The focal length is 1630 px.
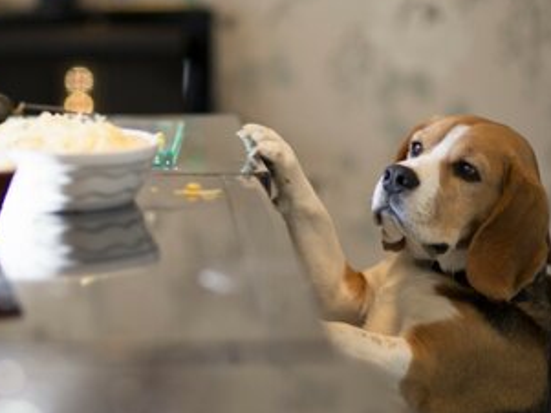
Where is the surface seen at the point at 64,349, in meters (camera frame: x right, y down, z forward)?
(-0.12, 0.08, 0.90)

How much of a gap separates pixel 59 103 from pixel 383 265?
1815 millimetres

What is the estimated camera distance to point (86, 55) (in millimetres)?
3730

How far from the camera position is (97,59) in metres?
3.74

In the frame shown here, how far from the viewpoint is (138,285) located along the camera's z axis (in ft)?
3.51

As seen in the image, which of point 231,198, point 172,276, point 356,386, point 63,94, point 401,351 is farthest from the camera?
point 63,94

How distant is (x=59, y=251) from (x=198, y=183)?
40 centimetres

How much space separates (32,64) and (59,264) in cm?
265

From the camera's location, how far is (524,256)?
1847 millimetres

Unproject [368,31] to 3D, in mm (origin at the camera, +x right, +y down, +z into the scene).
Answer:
(232, -435, 4089)

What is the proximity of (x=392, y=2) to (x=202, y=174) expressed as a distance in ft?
8.19

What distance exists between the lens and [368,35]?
409 cm

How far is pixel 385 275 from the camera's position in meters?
2.02

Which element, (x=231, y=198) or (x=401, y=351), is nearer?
(x=231, y=198)

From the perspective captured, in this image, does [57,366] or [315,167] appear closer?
[57,366]

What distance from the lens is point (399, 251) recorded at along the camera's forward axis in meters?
2.02

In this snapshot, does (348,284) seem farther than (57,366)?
Yes

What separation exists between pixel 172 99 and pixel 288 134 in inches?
15.8

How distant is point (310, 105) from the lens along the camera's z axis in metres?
4.08

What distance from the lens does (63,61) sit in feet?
12.3

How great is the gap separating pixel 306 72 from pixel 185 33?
0.41 meters

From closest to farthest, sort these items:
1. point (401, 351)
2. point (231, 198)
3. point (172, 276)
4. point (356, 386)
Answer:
point (356, 386), point (172, 276), point (231, 198), point (401, 351)

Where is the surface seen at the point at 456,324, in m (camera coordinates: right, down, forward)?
(0.20, 0.13, 1.82)
